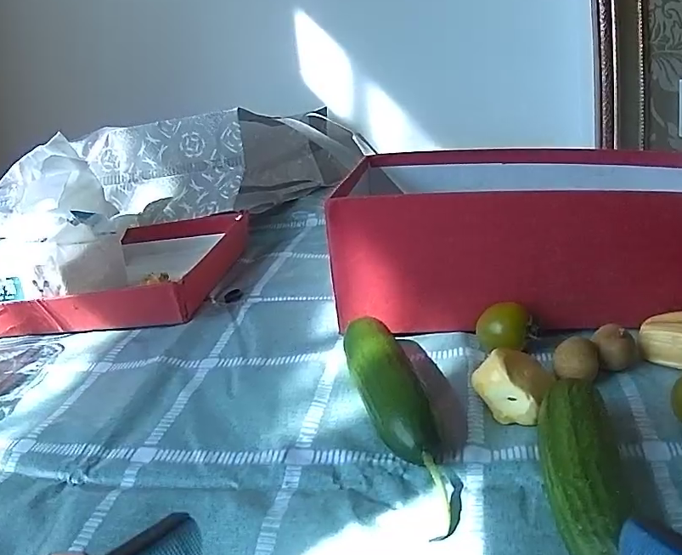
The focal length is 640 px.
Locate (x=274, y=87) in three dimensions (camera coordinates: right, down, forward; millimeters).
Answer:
(-114, -317, 1021)

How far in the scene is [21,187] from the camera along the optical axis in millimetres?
533

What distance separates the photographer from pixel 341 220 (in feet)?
1.325

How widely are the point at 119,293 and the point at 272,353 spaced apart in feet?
0.493

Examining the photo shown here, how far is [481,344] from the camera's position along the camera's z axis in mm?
390

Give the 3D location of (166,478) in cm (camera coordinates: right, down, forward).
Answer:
(-9.2, 10.0, 30.7)

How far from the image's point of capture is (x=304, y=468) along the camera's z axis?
0.986 ft

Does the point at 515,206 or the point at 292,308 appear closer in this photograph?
the point at 515,206

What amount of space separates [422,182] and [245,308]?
0.631 ft

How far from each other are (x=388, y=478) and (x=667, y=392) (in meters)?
0.171

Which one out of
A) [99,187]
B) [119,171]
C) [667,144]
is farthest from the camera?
[667,144]

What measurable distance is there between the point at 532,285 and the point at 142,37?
900mm

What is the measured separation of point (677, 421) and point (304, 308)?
28.6cm

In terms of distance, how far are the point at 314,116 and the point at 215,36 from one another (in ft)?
0.906

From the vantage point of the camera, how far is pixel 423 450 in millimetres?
285

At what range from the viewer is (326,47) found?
0.984 meters

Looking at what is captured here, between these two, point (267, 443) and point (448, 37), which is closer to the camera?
point (267, 443)

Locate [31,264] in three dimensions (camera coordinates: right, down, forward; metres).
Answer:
(-0.269, -0.018, 0.505)

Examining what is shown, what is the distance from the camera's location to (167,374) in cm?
41.6

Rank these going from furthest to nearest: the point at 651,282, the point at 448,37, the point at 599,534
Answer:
1. the point at 448,37
2. the point at 651,282
3. the point at 599,534

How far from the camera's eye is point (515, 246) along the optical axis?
387mm

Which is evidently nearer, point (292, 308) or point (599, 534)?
point (599, 534)

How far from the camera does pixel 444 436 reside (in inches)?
12.26
